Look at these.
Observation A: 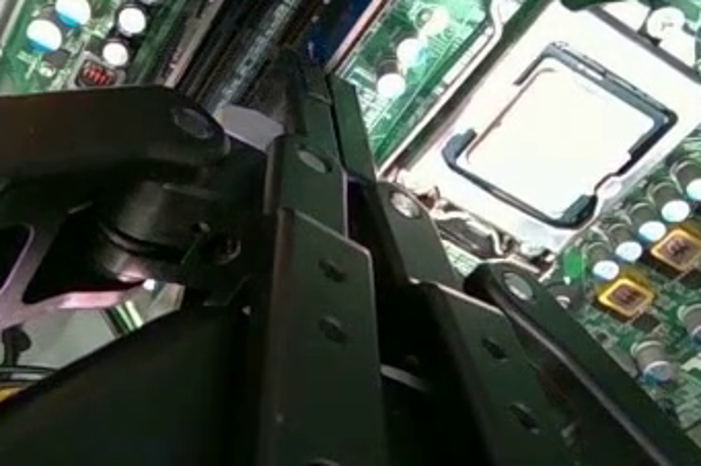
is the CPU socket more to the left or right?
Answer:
right
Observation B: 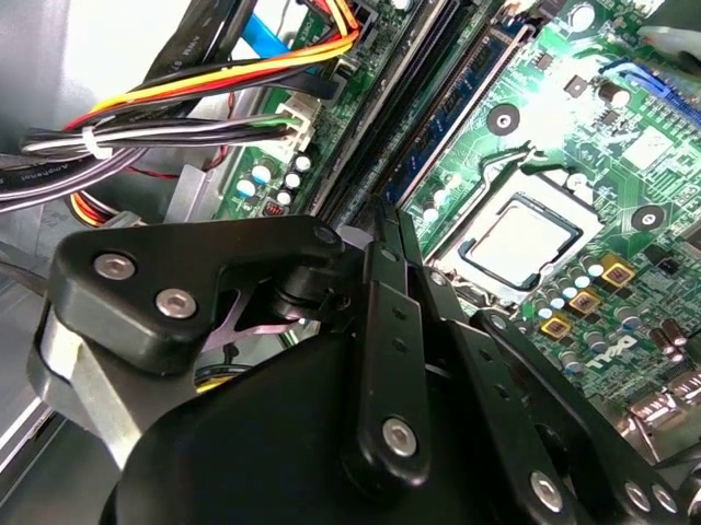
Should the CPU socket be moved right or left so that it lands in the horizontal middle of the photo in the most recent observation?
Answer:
left
